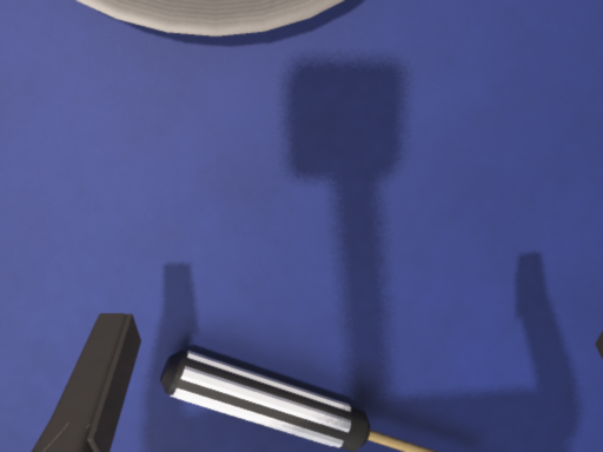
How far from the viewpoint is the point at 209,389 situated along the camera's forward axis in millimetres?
178

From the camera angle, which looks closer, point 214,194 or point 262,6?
point 262,6

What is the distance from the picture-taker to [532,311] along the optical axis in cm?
20.3

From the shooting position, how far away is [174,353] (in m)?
0.18

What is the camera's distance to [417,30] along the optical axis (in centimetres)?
16.5

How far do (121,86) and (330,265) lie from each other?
8.7 centimetres

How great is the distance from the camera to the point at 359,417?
19.5 centimetres

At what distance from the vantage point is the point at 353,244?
0.606 feet

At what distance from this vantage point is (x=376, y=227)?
7.23 inches

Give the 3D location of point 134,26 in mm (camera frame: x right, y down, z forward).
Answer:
(-47, -56, 154)

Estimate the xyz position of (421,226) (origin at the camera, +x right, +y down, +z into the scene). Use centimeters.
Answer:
(4.1, 0.0, 18.6)

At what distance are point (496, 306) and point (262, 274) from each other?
0.286 feet

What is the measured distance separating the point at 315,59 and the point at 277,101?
0.02 m

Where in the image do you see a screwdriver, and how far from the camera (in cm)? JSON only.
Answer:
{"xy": [271, 403], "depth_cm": 18.3}

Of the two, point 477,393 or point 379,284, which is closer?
point 379,284

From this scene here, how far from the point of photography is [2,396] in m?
0.18

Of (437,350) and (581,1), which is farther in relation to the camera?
(437,350)

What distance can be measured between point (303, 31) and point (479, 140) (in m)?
0.07
